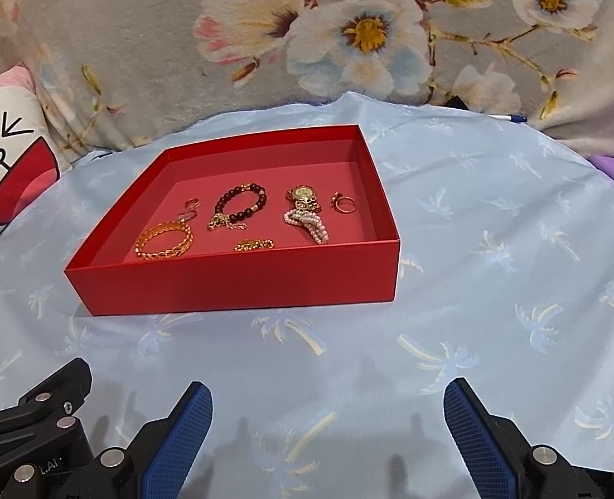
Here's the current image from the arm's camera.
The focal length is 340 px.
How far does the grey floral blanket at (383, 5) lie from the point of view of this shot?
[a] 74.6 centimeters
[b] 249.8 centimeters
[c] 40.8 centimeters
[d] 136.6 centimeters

[c] 40.8 centimeters

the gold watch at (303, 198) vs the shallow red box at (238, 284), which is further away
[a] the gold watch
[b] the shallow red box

[a] the gold watch

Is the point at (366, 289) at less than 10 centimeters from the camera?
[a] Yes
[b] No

[b] No

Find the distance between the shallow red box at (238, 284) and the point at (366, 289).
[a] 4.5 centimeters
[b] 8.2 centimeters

[b] 8.2 centimeters

